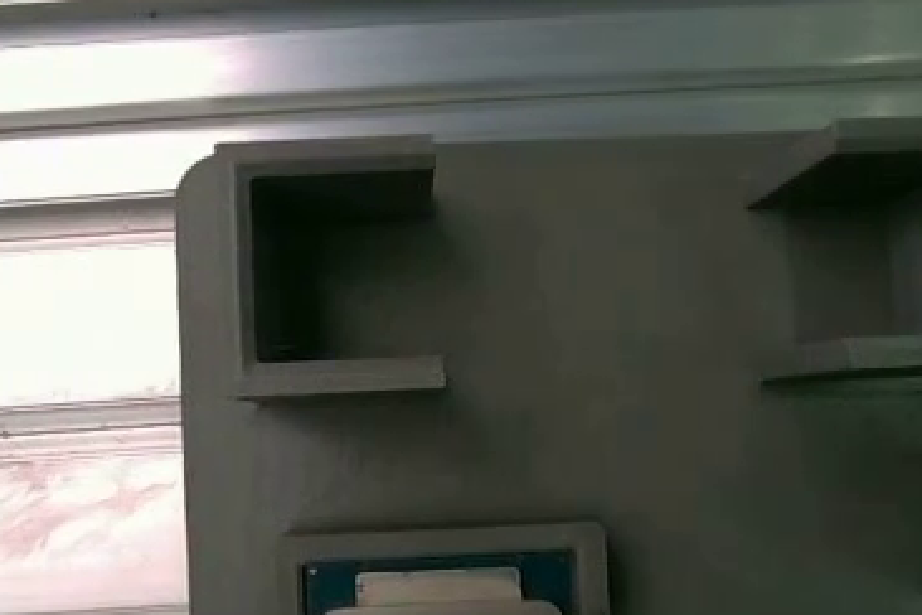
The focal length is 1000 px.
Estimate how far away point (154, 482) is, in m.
0.192
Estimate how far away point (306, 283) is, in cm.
18.7
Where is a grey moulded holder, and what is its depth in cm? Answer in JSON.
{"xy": [915, 220], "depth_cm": 17.7}
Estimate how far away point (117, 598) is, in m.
0.191
